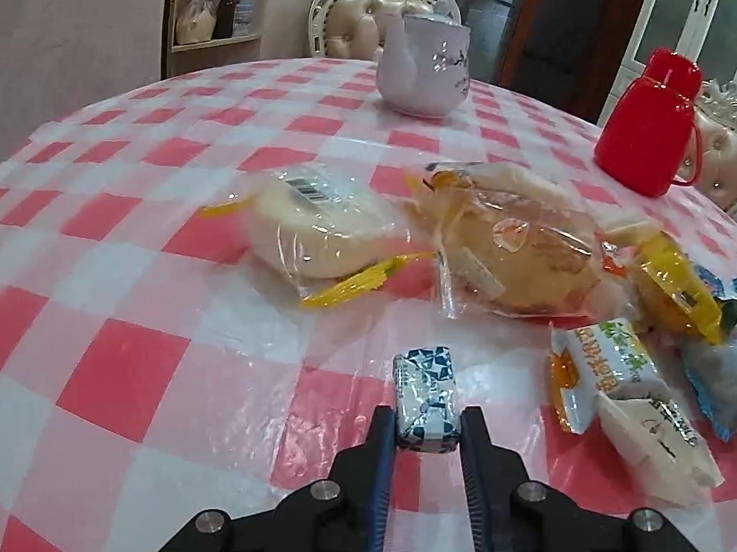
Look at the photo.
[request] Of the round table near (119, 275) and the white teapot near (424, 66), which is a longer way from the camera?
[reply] white teapot
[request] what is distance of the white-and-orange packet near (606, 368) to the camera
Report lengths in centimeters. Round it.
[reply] 15
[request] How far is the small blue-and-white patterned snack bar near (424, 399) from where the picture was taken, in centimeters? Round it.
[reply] 12
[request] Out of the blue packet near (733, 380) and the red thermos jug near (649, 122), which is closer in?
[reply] blue packet
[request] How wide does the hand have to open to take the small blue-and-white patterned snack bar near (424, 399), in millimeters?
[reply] 19
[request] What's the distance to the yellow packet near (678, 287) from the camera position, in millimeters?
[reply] 183
